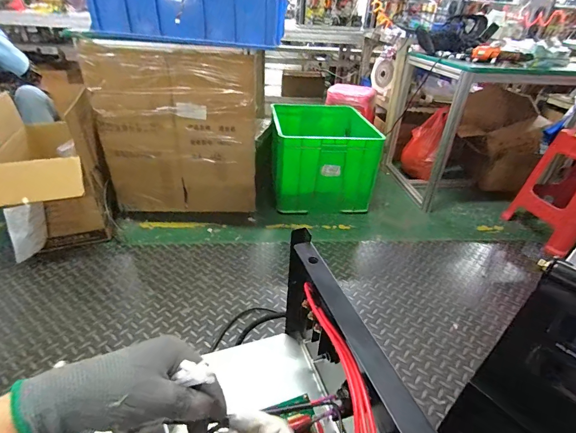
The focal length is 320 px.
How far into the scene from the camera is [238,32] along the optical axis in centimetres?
97.5

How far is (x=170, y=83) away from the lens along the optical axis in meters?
1.156

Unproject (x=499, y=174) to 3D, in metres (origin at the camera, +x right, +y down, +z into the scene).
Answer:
(1.207, -0.240, 1.808)

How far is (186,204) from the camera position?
142.8 centimetres

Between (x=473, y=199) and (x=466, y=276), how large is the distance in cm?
82.4

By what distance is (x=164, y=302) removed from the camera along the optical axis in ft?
3.492

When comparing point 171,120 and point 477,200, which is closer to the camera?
point 171,120

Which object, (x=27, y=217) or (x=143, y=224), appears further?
(x=143, y=224)

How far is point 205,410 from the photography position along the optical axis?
0.270 metres

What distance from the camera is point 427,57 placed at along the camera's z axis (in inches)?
64.68

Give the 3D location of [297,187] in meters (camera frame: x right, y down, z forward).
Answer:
(0.044, -0.138, 1.507)

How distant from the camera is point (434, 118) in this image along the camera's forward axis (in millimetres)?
1848

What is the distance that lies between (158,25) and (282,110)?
956mm

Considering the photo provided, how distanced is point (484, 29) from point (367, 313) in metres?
1.651

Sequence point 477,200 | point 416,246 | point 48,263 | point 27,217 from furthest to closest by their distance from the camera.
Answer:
point 477,200
point 416,246
point 48,263
point 27,217

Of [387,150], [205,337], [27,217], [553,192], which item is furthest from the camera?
[387,150]

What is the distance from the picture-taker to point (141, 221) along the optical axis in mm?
1464

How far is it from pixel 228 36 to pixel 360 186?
2.939 feet

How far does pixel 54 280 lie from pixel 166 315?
471 mm

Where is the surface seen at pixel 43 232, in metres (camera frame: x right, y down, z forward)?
(-0.911, 0.060, 1.177)

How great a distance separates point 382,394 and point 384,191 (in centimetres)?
190.8

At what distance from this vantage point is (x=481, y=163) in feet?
6.179
